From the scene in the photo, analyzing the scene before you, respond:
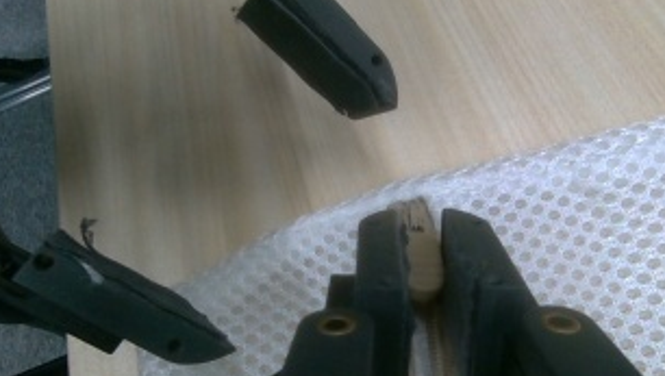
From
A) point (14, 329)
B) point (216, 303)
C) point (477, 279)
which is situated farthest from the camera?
point (14, 329)

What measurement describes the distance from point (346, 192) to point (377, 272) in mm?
66

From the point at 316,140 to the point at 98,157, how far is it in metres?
0.076

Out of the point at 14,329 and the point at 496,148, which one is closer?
the point at 496,148

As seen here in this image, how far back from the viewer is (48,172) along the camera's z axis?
957 mm

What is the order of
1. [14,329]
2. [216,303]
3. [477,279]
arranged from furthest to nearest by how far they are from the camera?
[14,329] → [216,303] → [477,279]

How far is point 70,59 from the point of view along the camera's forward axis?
0.621ft

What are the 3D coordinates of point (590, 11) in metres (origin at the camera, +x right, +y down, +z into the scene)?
(0.077, -0.053, 0.137)

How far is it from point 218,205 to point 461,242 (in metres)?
0.088

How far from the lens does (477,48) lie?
0.143m

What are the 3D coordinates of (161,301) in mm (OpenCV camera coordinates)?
(-33, 22, 94)

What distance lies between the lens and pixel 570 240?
113 mm

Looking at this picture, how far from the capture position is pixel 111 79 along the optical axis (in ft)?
0.589

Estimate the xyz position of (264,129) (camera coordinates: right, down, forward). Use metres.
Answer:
(-0.021, -0.018, 0.153)

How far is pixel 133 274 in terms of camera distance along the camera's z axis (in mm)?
97

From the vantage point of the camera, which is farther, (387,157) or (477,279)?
(387,157)

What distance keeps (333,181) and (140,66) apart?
0.089 m

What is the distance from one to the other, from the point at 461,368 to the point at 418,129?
3.26 inches

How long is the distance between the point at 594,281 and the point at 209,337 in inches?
3.49

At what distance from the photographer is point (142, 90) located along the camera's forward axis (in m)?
0.174

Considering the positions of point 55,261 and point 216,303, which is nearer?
point 55,261

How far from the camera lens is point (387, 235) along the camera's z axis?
0.087 meters

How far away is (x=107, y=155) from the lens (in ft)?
0.546
